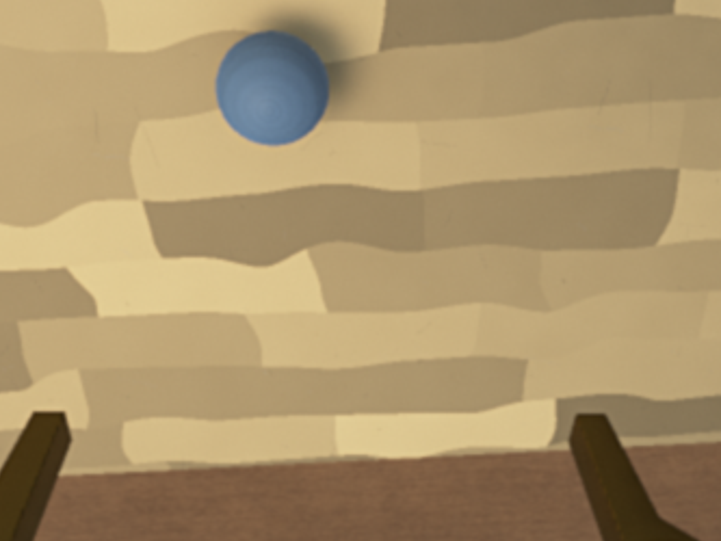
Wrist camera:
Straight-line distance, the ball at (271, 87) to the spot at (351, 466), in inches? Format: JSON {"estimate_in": 54}
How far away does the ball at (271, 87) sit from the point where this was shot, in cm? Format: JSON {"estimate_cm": 39}
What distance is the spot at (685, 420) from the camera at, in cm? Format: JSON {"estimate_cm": 65}
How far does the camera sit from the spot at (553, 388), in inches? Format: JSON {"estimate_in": 24}
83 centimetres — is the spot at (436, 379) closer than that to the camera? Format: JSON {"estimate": true}
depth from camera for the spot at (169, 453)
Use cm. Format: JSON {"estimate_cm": 65}
